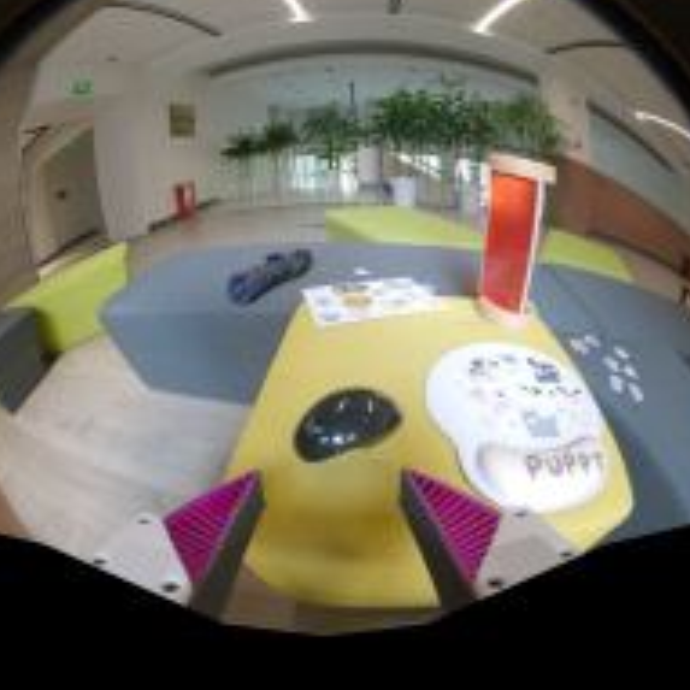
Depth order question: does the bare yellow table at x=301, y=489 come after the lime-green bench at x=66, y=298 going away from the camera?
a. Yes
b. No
b
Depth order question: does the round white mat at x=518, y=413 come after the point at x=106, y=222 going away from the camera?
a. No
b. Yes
a
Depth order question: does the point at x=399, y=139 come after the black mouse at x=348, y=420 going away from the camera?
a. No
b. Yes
b
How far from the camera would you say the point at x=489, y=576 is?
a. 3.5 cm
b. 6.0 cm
b
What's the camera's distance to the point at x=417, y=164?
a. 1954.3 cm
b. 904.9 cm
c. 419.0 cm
c
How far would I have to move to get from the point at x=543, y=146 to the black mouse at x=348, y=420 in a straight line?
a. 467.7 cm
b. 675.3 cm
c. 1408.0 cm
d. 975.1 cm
a
